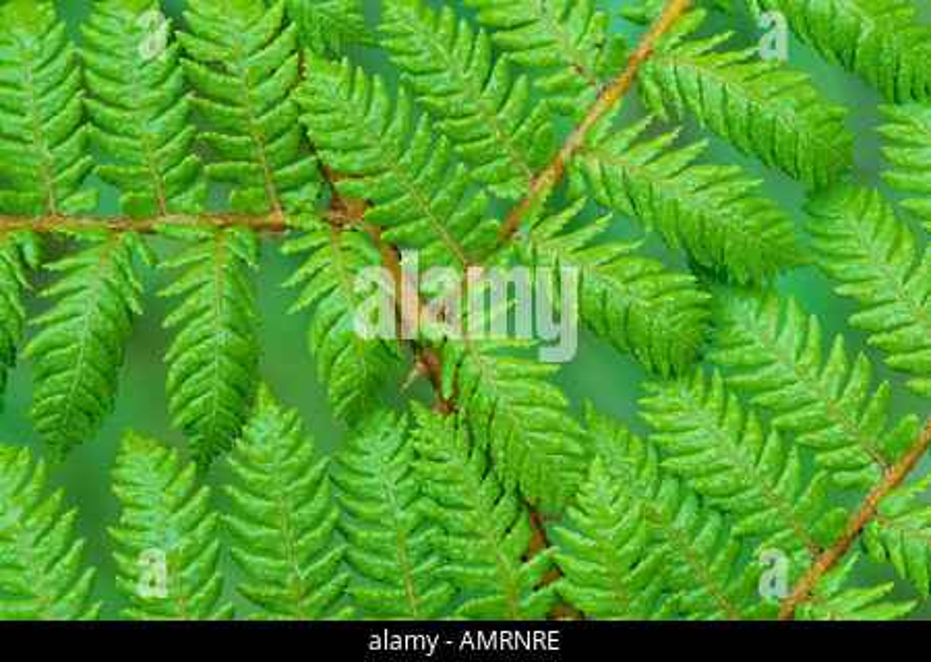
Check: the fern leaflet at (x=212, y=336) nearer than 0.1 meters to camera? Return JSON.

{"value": false}

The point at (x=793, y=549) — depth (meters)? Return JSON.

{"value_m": 0.327}

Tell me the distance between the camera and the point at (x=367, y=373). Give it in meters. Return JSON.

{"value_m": 0.311}

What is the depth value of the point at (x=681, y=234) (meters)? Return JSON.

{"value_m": 0.316}

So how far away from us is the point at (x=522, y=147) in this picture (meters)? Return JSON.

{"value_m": 0.322}

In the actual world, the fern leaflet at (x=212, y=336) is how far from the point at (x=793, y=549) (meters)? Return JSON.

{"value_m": 0.136}

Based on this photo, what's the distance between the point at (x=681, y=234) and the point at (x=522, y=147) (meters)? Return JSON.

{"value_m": 0.040}

